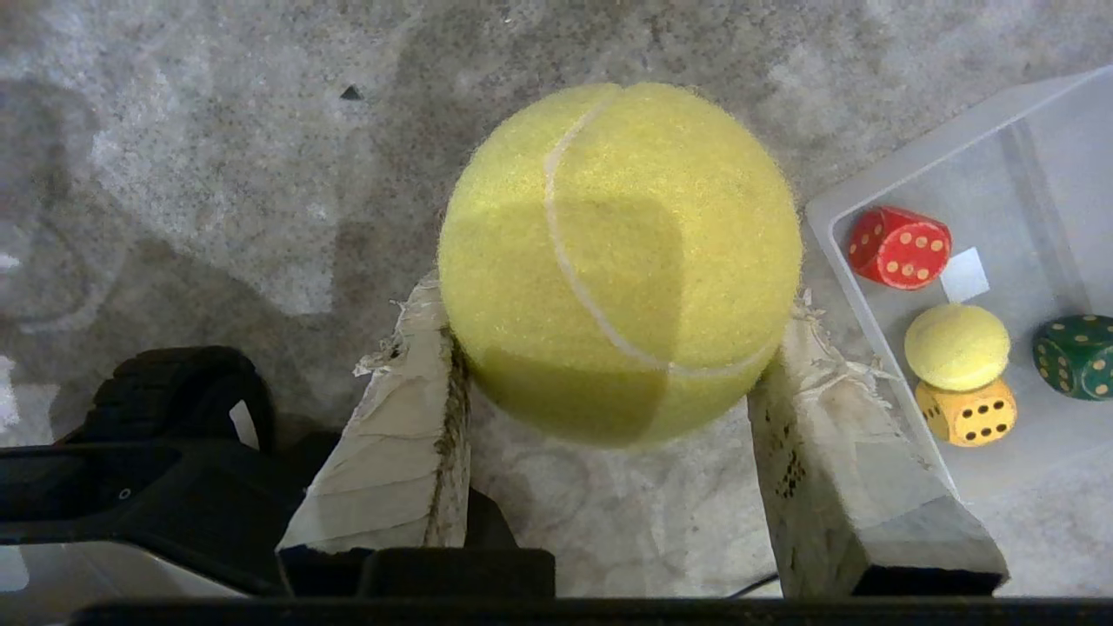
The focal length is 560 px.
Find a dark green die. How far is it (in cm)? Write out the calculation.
Location: (1077, 356)
Edges: (1072, 315), (1072, 397)
Apparent size = 397 - 315 = 82 px
Real size ≈ 6.4 cm
Depth = focal length × real size / apparent size = 560 × 6.4 / 82 = 43.7 cm
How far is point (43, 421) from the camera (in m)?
0.517
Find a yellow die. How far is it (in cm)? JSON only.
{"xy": [968, 411], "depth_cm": 40.8}
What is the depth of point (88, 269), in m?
0.462
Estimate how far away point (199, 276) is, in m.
0.459
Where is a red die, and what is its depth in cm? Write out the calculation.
Location: (900, 248)
Edges: (888, 286), (909, 210)
Apparent size = √((909 - 888)² + (286 - 210)²) = 79 px
Real size ≈ 5.3 cm
Depth = focal length × real size / apparent size = 560 × 5.3 / 79 = 37.6 cm
